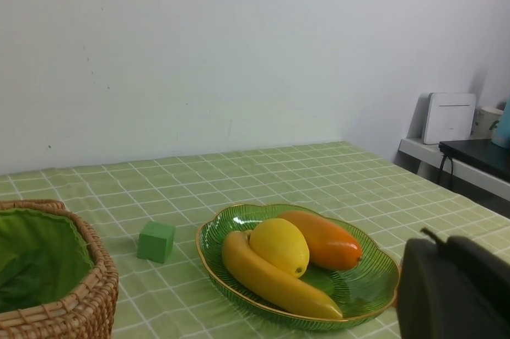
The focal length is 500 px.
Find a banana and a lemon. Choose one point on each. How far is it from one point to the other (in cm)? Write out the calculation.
Banana: pixel (299, 298), depth ≈ 51.8 cm
Lemon: pixel (277, 241), depth ≈ 57.7 cm
Difference across the image ≈ 5.1 cm
Depth difference = 57.7 − 51.8 = 5.9 cm
Distance = √(difference across the image² + depth difference²) = √(5.1² + 5.9²) = 7.8 cm
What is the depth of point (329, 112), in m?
1.02
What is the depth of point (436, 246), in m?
0.11
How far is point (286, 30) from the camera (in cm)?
88.1
